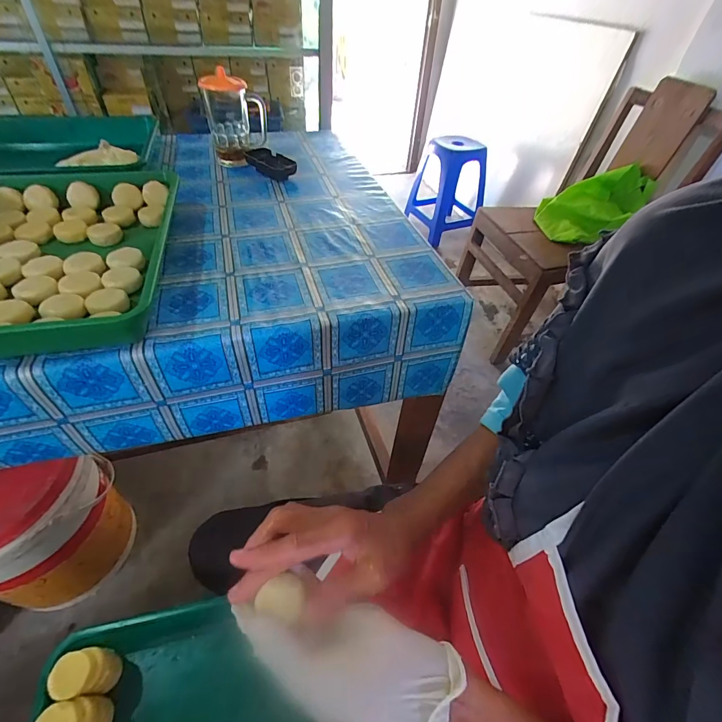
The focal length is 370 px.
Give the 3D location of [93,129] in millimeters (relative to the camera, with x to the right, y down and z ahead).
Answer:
(-544, -471, 759)

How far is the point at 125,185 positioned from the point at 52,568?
0.723 m

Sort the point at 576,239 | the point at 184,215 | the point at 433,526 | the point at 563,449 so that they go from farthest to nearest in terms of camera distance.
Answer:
the point at 576,239, the point at 184,215, the point at 433,526, the point at 563,449

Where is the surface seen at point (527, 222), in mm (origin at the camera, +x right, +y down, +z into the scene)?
(577, -478, 1293)

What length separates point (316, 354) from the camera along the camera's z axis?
438 mm

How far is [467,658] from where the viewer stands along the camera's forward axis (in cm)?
33.5

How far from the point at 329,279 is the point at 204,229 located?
217mm

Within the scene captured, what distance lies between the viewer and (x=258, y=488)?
3.287 ft

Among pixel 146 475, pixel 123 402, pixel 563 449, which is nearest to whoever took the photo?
pixel 563 449

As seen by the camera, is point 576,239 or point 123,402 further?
point 576,239

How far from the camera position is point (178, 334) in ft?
1.269

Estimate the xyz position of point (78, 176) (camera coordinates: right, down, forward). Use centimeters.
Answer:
(-41.0, -26.7, 54.2)

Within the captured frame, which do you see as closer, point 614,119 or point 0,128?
point 0,128

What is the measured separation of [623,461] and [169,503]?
1.113m

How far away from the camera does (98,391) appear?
0.380 m

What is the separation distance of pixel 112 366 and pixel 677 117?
152.7 cm

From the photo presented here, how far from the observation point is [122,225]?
52.8 centimetres

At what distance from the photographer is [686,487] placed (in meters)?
0.165

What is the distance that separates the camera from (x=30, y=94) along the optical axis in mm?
1211

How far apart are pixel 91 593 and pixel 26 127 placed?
997 mm

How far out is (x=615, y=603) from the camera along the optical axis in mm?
192

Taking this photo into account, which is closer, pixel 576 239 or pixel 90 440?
pixel 90 440

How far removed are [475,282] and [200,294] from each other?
52.88 inches
